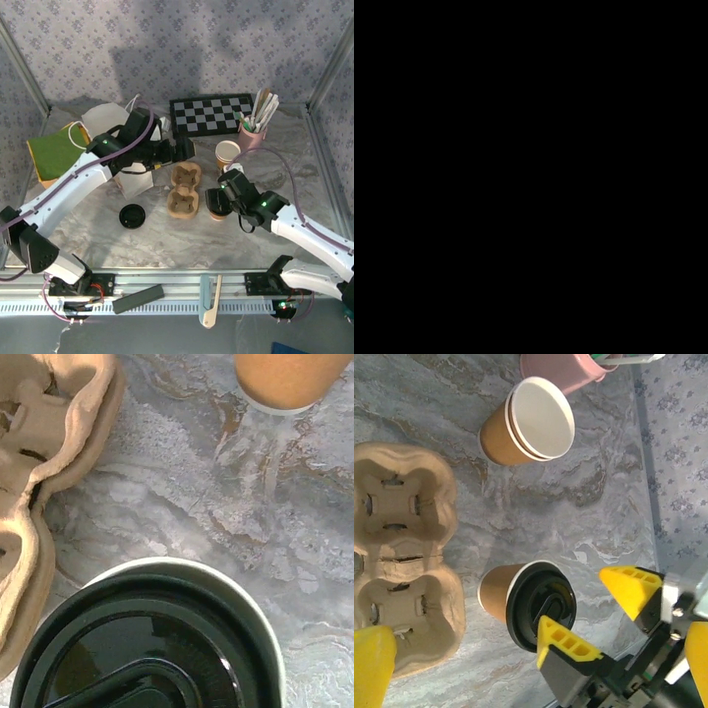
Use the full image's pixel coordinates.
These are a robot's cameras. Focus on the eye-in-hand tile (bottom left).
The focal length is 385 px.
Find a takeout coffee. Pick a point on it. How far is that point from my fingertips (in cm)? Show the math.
Where the fingertips would meet: pixel (180, 662), depth ≈ 9.3 cm
Takeout coffee: pixel (147, 676), depth ≈ 11.5 cm
Forward = object depth - fingertip depth = 11.5 - 9.3 = 2.2 cm
Right of the fingertips ≈ -1.0 cm
Down from the fingertips ≈ 1.2 cm
Distance = √(forward² + right² + down²) = √(2.2² + (-1.0)² + 1.2²) = 2.7 cm
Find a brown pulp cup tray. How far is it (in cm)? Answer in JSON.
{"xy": [9, 429], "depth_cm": 25.5}
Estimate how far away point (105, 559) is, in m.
0.240
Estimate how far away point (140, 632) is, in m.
0.121
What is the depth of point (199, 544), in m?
0.240
